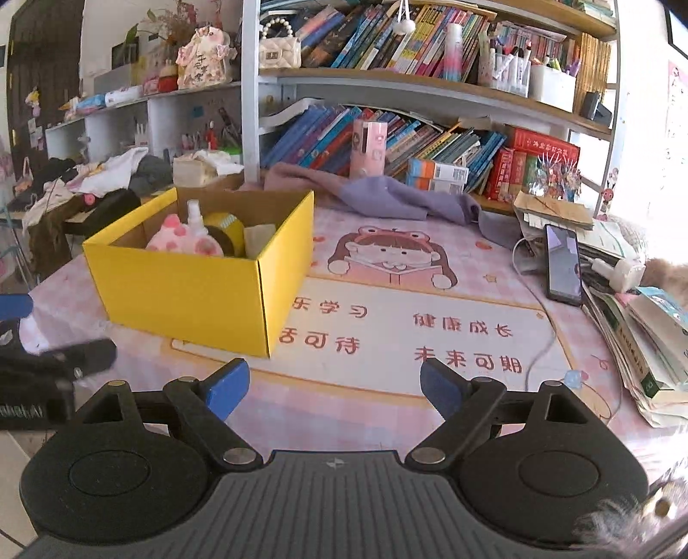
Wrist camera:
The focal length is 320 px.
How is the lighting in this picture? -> The scene is brightly lit, with the right side looking washed out.
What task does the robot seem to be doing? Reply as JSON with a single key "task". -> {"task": "putting items into or taking them out of an open box on a desk"}
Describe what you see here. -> Two black robot arms or grippers face a cluttered desk with a pink patterned cover, an open yellow box holding a few items, a phone, stacks of papers and shelves full of books.
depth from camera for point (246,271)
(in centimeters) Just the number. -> 27.1
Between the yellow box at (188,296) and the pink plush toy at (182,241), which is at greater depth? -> pink plush toy
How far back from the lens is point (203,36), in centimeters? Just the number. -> 59.7
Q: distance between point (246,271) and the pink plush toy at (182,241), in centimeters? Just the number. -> 14.9
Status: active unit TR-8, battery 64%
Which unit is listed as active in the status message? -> TR-8
